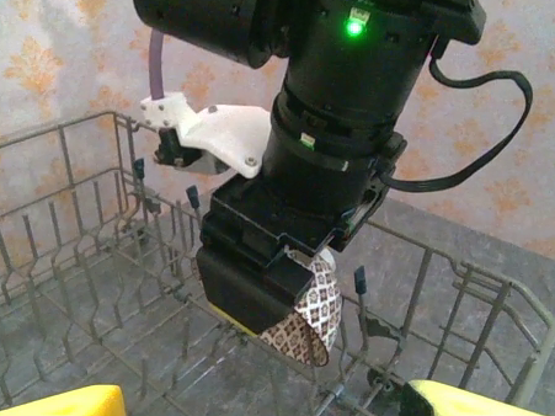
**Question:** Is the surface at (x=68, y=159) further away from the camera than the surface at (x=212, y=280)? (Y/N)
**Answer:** Y

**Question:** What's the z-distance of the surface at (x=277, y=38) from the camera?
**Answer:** 21.3 centimetres

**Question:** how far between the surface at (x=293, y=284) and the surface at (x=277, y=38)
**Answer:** 11.9 centimetres

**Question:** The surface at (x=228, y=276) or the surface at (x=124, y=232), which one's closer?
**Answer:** the surface at (x=228, y=276)

